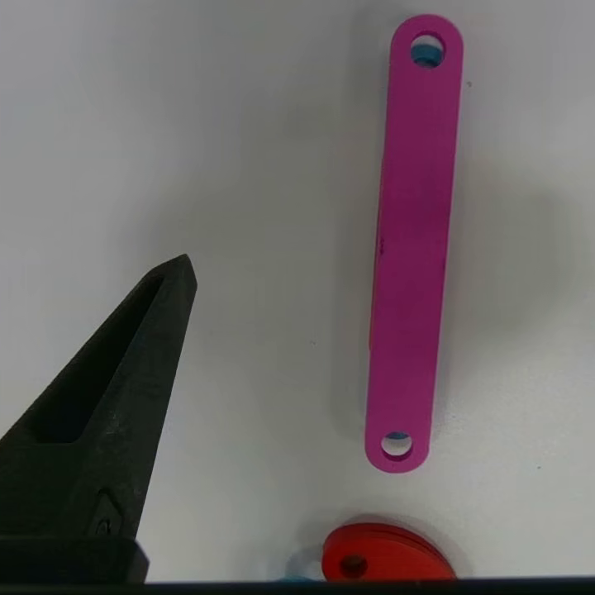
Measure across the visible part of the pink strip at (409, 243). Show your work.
Physical size ≈ 2.0 cm
Endpoints: (377, 241), (446, 246)
Size in pixels = √((446 − 377)² + (246 − 241)²) = 69 px
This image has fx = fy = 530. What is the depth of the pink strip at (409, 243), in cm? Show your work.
Depth = focal length × physical size / size in pixels = 530 × 2.0 / 69 = 15.4 cm
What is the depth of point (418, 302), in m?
0.155
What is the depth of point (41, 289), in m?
0.166
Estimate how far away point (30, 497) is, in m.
0.066
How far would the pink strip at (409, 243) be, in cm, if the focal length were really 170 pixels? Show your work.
Depth = focal length × physical size / size in pixels = 170 × 2.0 / 69 = 4.9 cm
